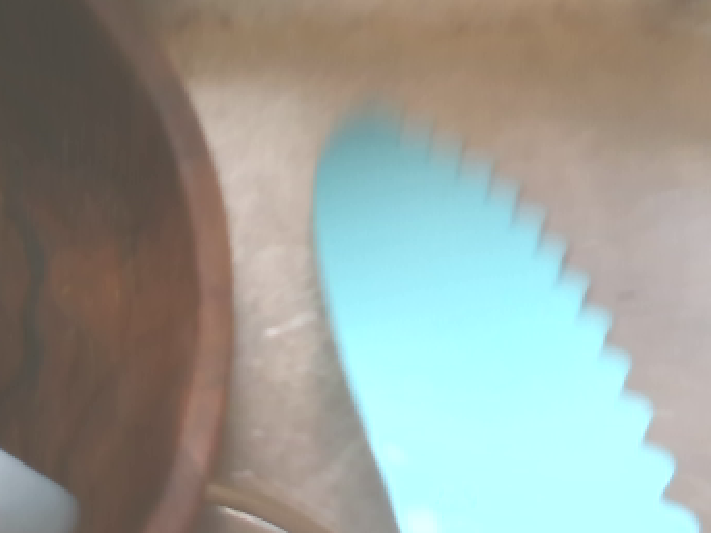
Q: Guess how far the turquoise knife at [542, 531] is from the lens. (Unit: cm) A rough figure will do.
A: 25 cm
Q: What's the 3D distance pixel [291, 502] to the brown bowl at [96, 241] (cm)? A rough figure will do.
A: 7 cm
Q: How far do you reckon pixel [189, 486] is from pixel [647, 345] (cm)? A rough figure will do.
A: 11 cm
Q: Estimate the distance from the camera to pixel [181, 297]. (Unit: cm) A rough figure will do.
A: 22 cm
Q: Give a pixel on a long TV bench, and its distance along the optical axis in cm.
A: I don't see any long TV bench in this image.
